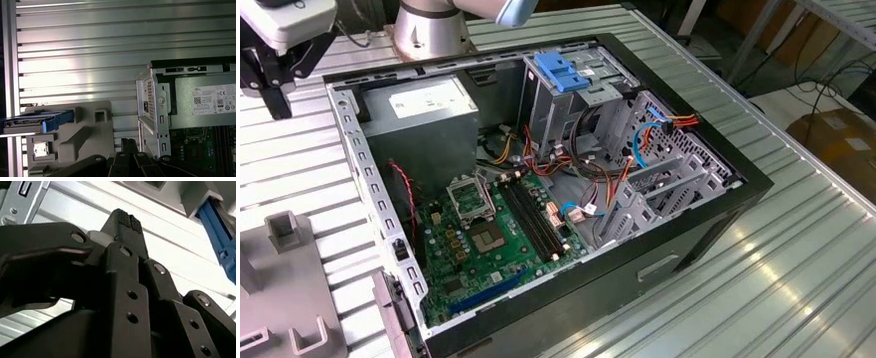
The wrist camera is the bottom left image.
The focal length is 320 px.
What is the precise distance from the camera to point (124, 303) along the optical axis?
0.294 feet

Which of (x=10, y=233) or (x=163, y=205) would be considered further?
(x=163, y=205)

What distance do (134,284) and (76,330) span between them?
2.7 cm

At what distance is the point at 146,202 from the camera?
0.378 m

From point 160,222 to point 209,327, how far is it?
0.953ft

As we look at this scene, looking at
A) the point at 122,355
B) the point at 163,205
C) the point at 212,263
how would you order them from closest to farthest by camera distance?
the point at 122,355, the point at 163,205, the point at 212,263

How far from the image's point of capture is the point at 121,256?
0.385ft

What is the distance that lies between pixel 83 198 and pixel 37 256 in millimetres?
290

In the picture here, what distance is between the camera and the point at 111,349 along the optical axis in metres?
0.072

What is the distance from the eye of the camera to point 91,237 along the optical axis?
0.130 metres

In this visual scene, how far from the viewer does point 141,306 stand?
0.094 metres

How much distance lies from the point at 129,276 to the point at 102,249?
2.1 cm

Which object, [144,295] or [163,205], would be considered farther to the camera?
[163,205]

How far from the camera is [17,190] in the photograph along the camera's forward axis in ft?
0.606

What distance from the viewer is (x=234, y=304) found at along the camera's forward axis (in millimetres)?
474

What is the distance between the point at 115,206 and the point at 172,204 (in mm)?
67

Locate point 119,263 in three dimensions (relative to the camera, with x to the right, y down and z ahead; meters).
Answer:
(0.001, -0.002, 0.111)

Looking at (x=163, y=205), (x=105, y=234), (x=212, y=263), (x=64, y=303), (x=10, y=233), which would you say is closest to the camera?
(x=10, y=233)

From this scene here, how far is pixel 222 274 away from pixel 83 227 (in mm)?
201

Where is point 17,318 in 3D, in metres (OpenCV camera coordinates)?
(-0.156, 0.076, 0.489)

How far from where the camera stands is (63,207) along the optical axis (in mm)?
381

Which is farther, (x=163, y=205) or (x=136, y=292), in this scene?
(x=163, y=205)

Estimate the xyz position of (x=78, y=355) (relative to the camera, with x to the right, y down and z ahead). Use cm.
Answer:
(-1.0, 2.0, 7.7)
